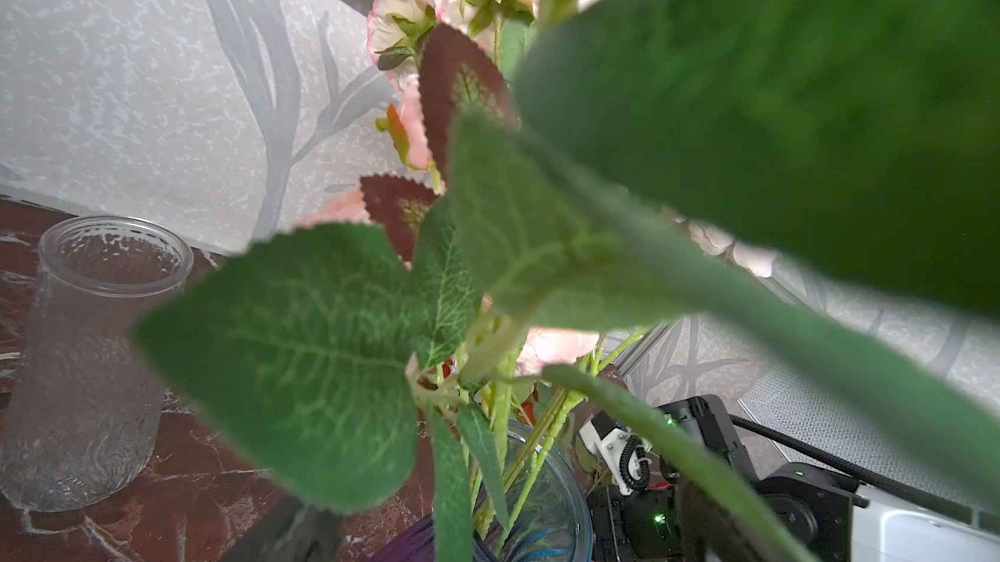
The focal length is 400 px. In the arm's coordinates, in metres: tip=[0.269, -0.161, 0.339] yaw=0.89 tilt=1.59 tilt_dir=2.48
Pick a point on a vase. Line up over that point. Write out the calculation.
Vase: at (82, 414)
Going straight down, the gripper lands at: (505, 488)
Offset right in the image ≈ -0.166 m
Offset up in the image ≈ 0.128 m
Image right, in the arm's axes = (cos(yaw), sin(yaw)) = (cos(0.89), sin(0.89)) = (0.629, 0.777)
Image up, in the arm's axes = (-sin(yaw), cos(yaw)) = (-0.777, 0.629)
Move = offset right · image right + offset up · image up = -0.166 · (0.629, 0.777) + 0.128 · (-0.777, 0.629) = (-0.204, -0.048) m
Goal = tip + move = (0.269, -0.161) + (-0.204, -0.048) = (0.065, -0.209) m
Length of the move = √((-0.204)² + (-0.048)²) = 0.210 m
Lined up already (within 0.02 m)? 0.210 ≥ 0.02, so no
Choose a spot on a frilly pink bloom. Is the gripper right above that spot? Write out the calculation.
Frilly pink bloom: at (405, 0)
Going straight down, the gripper lands at: (505, 488)
Offset right in the image ≈ -0.128 m
Offset up in the image ≈ 0.274 m
Image right, in the arm's axes = (cos(yaw), sin(yaw)) = (cos(0.89), sin(0.89)) = (0.629, 0.777)
Image up, in the arm's axes = (-sin(yaw), cos(yaw)) = (-0.777, 0.629)
Move = offset right · image right + offset up · image up = -0.128 · (0.629, 0.777) + 0.274 · (-0.777, 0.629) = (-0.293, 0.073) m
Goal = tip + move = (0.269, -0.161) + (-0.293, 0.073) = (-0.024, -0.088) m
Length of the move = √((-0.293)² + 0.073²) = 0.302 m
Lined up (within 0.02 m)? 0.302 ≥ 0.02, so no
